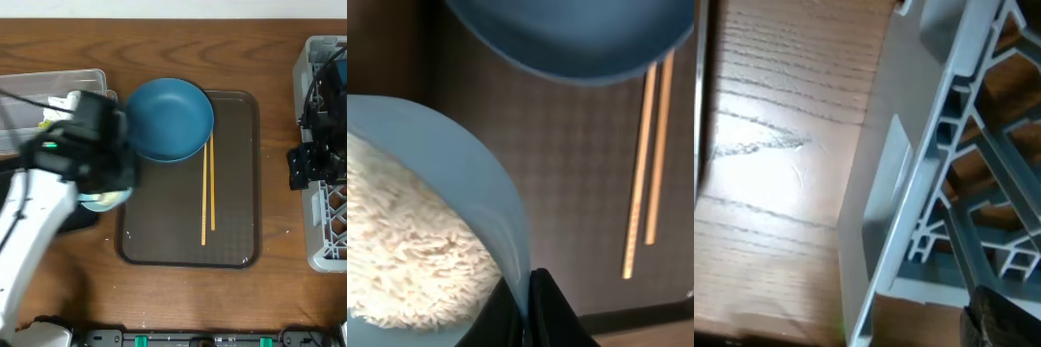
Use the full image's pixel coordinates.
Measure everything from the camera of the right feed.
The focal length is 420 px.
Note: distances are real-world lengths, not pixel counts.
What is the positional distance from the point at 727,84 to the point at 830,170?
0.08 metres

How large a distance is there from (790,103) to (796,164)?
0.135 feet

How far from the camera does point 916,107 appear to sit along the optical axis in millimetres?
156

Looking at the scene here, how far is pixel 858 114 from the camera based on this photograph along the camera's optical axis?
0.25m

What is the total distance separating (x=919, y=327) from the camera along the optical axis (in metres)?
0.34

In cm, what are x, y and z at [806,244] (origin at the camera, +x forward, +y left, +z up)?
(29.8, 4.4, -5.0)

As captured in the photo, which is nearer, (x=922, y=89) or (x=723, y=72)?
(x=922, y=89)

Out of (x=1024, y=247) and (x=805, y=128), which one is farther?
(x=1024, y=247)

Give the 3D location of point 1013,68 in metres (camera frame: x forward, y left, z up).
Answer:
(0.237, -0.075, 0.055)

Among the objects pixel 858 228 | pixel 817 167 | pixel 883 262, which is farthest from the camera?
pixel 817 167

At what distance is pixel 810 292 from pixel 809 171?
10.9cm

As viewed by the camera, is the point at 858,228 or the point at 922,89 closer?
the point at 922,89

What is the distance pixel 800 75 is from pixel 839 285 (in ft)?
0.54

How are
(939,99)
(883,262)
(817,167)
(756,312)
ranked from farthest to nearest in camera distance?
1. (756,312)
2. (817,167)
3. (883,262)
4. (939,99)

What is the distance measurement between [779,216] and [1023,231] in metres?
0.15

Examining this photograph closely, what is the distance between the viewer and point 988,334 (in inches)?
3.60

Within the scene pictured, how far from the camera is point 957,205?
0.27 m

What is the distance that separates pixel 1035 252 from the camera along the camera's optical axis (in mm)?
280

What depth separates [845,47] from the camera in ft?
0.75

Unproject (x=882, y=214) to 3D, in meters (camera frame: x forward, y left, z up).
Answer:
(0.195, -0.006, -0.018)

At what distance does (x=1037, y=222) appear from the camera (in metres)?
0.17

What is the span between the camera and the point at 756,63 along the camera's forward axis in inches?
8.99

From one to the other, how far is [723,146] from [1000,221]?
7.13 inches
